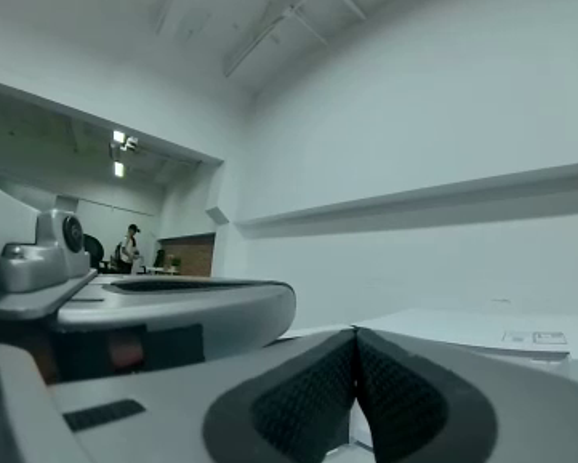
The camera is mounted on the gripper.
the surface at <212, 191> camera range:
2.64 m.
proximity winner the surface at <417, 293> vs the surface at <509, 351>:
The surface at <509, 351>.
the surface at <525, 350> distance to camera:
0.19 m.
Euclidean the surface at <372, 249>–the surface at <525, 350>:
1.10 m.
